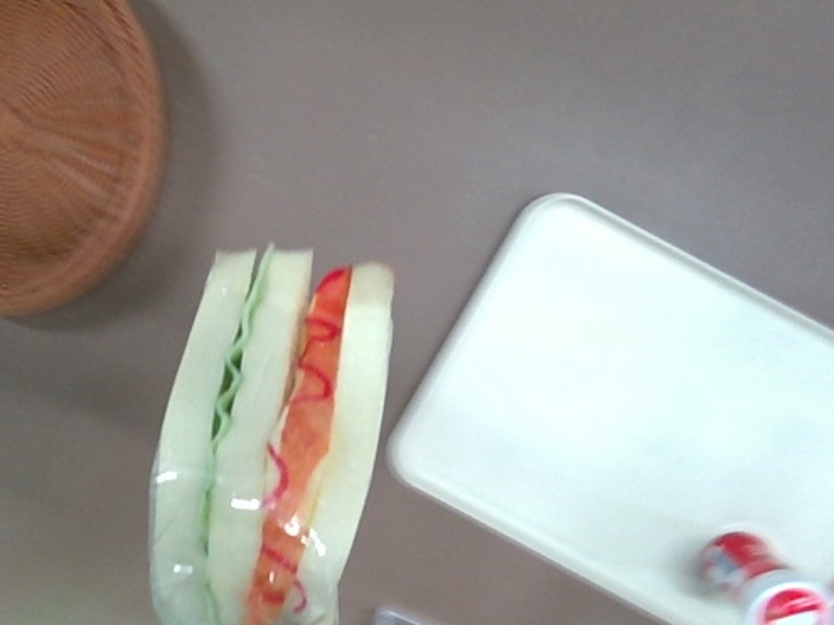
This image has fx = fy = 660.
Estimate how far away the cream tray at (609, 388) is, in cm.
52.2
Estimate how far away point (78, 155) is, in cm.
52.1
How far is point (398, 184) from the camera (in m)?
0.511
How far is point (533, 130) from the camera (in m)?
0.492
